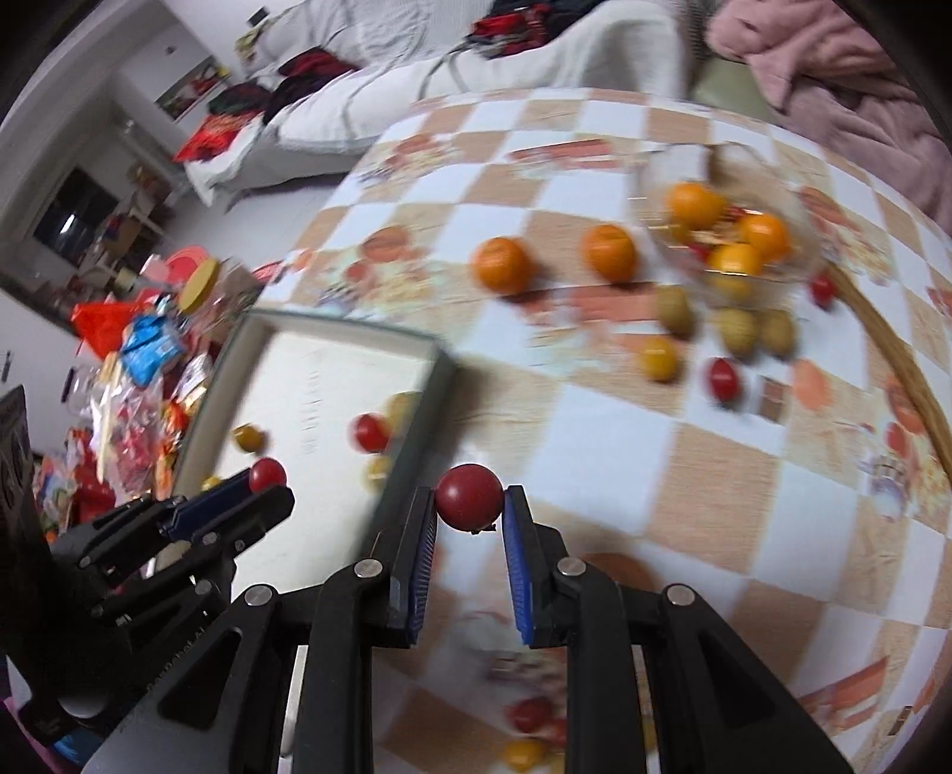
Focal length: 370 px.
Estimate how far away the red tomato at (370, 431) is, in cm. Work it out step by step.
Real span ≈ 2.2 cm
Edges: (370, 414), (370, 453)
Apparent span = 453 − 414 = 39 px
Depth = focal length × real span / apparent span = 370 × 2.2 / 39 = 20.9 cm
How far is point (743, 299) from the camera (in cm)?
14.6
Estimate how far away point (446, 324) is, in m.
0.23
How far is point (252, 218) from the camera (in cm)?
175.3
